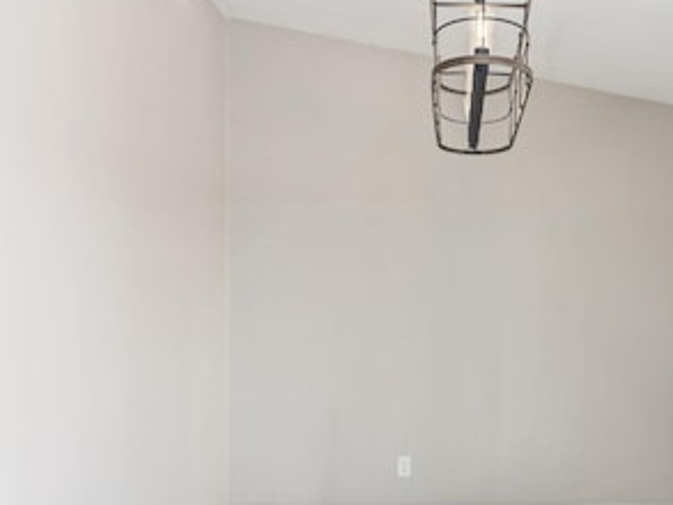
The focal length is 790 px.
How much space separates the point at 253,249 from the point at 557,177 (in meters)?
2.02

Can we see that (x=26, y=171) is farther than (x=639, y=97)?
No

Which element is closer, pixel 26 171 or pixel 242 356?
pixel 26 171

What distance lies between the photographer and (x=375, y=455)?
5.03 metres

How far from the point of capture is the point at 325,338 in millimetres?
5162

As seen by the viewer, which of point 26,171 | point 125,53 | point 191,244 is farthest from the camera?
point 191,244

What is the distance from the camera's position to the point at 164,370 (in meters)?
4.28

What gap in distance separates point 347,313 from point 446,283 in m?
0.67

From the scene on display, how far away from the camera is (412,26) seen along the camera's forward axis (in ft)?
15.8

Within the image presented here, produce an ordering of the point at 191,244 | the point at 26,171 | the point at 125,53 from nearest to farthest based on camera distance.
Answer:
the point at 26,171 < the point at 125,53 < the point at 191,244

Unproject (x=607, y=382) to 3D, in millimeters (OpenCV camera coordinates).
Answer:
(1752, 837, 4863)

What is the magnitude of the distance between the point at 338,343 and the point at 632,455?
2.04 m

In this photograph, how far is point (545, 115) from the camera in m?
5.07

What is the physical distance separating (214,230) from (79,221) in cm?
163

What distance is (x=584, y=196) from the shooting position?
4.99 meters

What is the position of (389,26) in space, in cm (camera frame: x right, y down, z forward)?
(34, -135, 490)

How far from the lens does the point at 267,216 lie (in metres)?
5.29

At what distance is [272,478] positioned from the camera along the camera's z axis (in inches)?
201

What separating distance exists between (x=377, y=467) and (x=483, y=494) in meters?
0.70

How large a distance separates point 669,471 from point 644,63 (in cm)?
256

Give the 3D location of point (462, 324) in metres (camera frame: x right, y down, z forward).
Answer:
(0.82, 0.47, 5.04)

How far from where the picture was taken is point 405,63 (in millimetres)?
5242
